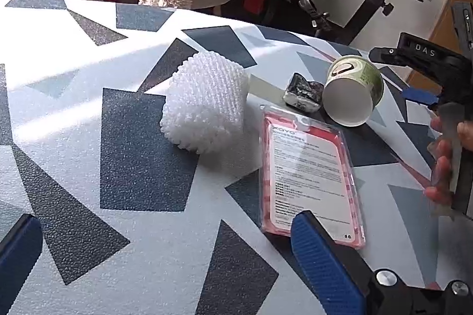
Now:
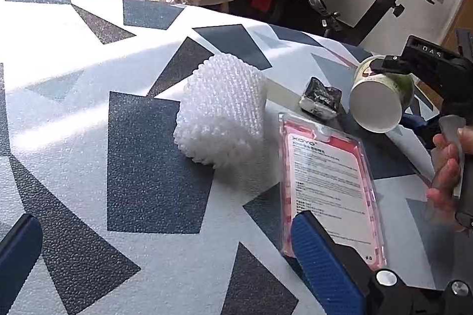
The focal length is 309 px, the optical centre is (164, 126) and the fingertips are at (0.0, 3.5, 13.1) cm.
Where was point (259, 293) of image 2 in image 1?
[240, 266]
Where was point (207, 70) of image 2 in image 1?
[190, 66]
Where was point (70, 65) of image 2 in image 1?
[67, 64]
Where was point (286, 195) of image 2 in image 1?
[265, 178]
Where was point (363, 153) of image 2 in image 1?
[343, 141]
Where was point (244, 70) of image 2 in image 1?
[226, 65]
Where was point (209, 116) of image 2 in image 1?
[191, 105]
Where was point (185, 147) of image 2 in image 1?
[171, 134]
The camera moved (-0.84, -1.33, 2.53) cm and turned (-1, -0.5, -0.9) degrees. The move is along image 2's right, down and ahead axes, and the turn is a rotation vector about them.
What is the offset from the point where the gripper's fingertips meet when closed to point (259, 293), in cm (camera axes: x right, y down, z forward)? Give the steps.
Same point in image 1: (240, 266)
Lens distortion: too large to triangulate
Depth by eye ≈ 17.7 cm
Right of the camera ≈ 6.3 cm
Down from the camera ≈ 11.2 cm
Offset = (right, down, depth) - fingertips = (6.3, 11.2, 17.7) - (0.0, 3.5, 13.1) = (6.3, 7.7, 4.6) cm
Between the fingers? no
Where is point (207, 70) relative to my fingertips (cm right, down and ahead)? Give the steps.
Same point in image 1: (190, 66)
Lens distortion: small
Corrected for the turn = (190, 66) rotated by (1, 0.5, 0.9) degrees = (194, 61)
Shift in x = 194 - 207 = -13 px
Pixels from centre = 194 - 164 = 30 px
Depth = (focal length · move right - pixels from centre · move ahead) / shift = (309 · (-0.84) - 30 · 2.53) / (-13) = (-259.56 - 75.9) / (-13) = -335.46 / (-13) = 25.8 cm
Right of the camera = (x - centre x) · depth / focal length = (207 - 164) · 25.8 / 309 = 3.6 cm
Down from the camera = (y - centre y) · depth / focal length = (70 - 126) · 25.8 / 309 = -4.7 cm
Offset = (right, down, depth) - fingertips = (3.6, -4.7, 25.8) - (0.0, 3.5, 13.1) = (3.6, -8.2, 12.7) cm
Between the fingers? no
